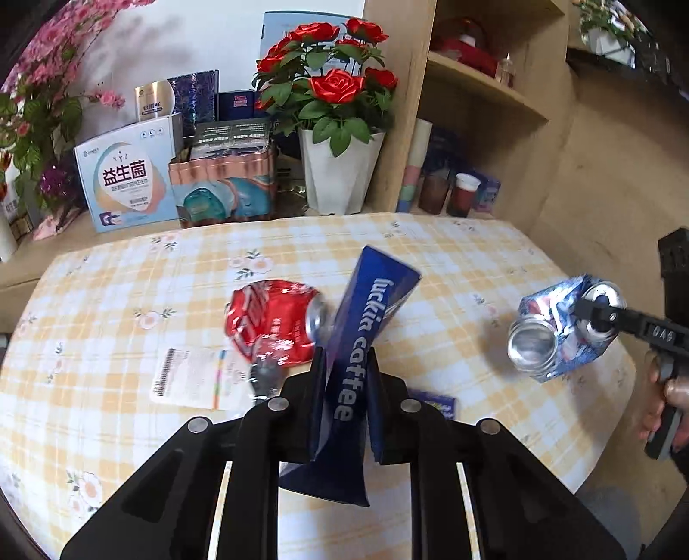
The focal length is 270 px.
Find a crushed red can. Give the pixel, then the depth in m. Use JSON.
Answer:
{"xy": [271, 323], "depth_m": 0.257}

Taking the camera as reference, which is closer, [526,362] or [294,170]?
[526,362]

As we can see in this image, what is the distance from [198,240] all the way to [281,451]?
0.43m

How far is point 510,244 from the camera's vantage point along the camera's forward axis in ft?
1.81

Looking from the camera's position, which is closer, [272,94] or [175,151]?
[272,94]

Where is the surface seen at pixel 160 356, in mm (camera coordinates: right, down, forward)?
(-205, 79, 241)

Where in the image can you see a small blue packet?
[435, 401]

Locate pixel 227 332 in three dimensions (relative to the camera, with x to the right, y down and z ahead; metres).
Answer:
(-0.113, 0.045, 0.240)

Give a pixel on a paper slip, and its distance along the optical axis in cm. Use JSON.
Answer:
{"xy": [190, 384], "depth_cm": 21.4}

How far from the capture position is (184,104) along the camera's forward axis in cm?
42.4

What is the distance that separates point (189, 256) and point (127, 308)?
13.4 cm

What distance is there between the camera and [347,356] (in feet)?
0.36

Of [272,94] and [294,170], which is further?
[294,170]

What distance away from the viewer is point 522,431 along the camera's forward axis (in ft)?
0.71

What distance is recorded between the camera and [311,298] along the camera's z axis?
26.1 cm

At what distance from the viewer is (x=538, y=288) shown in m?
0.43

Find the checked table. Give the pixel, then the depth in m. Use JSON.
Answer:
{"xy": [452, 267], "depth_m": 0.433}

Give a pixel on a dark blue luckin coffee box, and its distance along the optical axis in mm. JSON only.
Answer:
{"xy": [366, 328], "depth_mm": 120}

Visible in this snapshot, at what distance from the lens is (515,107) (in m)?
0.50

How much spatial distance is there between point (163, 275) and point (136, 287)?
0.05 m

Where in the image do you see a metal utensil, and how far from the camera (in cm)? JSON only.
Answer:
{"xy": [263, 379], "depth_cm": 22.7}

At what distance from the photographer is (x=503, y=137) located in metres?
0.61

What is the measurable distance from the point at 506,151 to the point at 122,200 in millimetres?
1038
